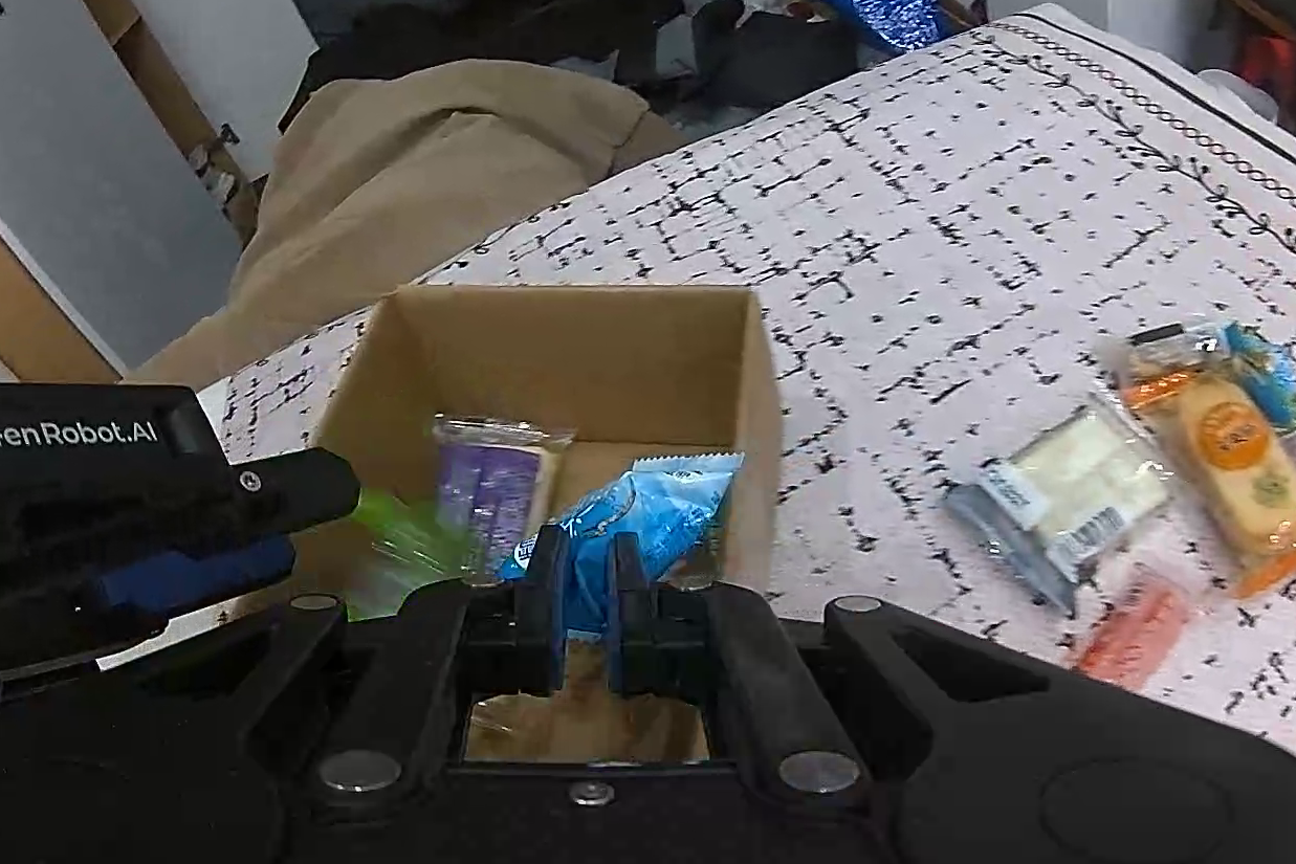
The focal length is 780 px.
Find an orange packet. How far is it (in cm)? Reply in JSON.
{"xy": [1240, 474], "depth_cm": 20.8}
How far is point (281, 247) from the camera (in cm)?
78.5
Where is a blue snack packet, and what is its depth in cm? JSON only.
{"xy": [633, 516], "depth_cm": 13.4}
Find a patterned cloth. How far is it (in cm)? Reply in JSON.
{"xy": [937, 234], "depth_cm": 37.9}
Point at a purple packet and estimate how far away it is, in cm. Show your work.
Pixel: (491, 480)
Edges: (435, 480), (544, 509)
Size in pixels = √((544 - 435)² + (509 - 480)²) = 113 px
Actual size ≈ 4.7 cm
Distance from the camera = focal length · actual size / size in pixels = 780 · 4.7 / 113 = 32.4 cm
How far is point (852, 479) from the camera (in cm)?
31.2
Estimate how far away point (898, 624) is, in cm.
8.2
